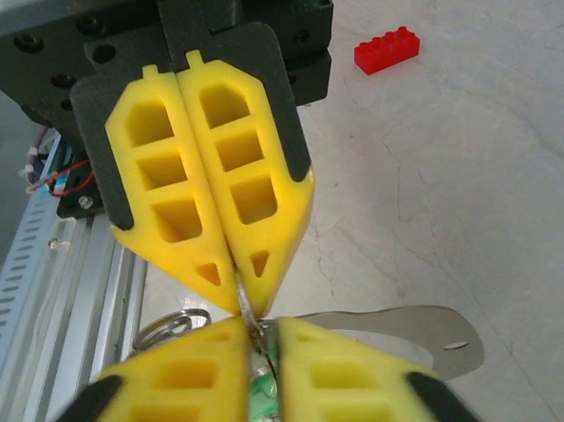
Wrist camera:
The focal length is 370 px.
- To reach the red block near <375, 54>, how far do I go left or right, up or down, forward or back in centimetres?
- right by 12.3 centimetres / up by 3.2 centimetres / forward by 36.1 centimetres
